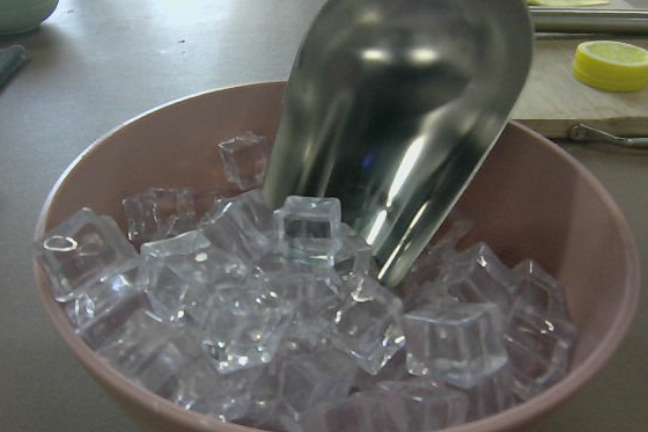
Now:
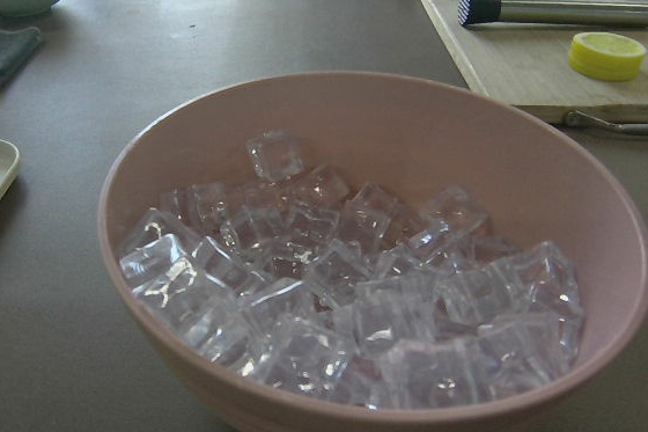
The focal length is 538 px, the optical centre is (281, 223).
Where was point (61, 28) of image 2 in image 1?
[48, 46]
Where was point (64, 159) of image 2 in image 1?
[36, 183]
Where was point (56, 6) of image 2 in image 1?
[44, 23]
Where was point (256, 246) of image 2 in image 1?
moved
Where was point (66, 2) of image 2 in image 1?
[56, 19]
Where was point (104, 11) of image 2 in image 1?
[93, 27]
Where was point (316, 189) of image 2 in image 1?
moved
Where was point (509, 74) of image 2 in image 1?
hidden
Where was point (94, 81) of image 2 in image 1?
[75, 100]
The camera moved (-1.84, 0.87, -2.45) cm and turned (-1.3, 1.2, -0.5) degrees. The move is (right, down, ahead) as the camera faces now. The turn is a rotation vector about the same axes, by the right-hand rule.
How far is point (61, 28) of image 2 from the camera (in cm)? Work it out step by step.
Match in image 1: (48, 46)
Lens distortion: small
Without the rotation = (48, 46) rotated by (1.3, -1.2, 0.5) degrees = (34, 29)
Shift in x = 34 - 61 = -27 px
Pixels from centre = 34 - 281 = -247 px
Depth = (focal length · move right - pixels from centre · move ahead) / shift = (538 · (-1.84) - (-247) · (-2.45)) / (-27) = (-989.92 - 605.15) / (-27) = -1595.07 / (-27) = 59.1 cm
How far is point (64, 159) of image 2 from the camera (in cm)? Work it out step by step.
Match in image 1: (36, 183)
Lens distortion: small
Without the rotation = (36, 183) rotated by (1.3, -1.2, 0.5) degrees = (22, 168)
Shift in x = 22 - 64 = -42 px
Pixels from centre = 22 - 281 = -259 px
Depth = (focal length · move right - pixels from centre · move ahead) / shift = (538 · (-1.84) - (-259) · (-2.45)) / (-42) = (-989.92 - 634.55) / (-42) = -1624.47 / (-42) = 38.7 cm
